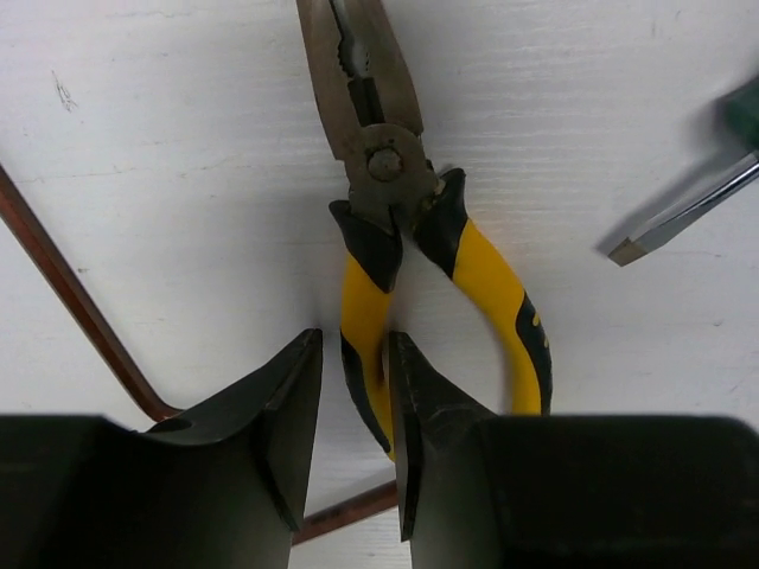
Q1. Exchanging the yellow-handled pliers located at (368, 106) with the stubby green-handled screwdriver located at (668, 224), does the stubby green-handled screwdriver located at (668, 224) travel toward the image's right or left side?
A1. left

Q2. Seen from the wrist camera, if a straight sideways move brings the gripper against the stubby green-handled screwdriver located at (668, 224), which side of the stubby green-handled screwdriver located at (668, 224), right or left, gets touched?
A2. left

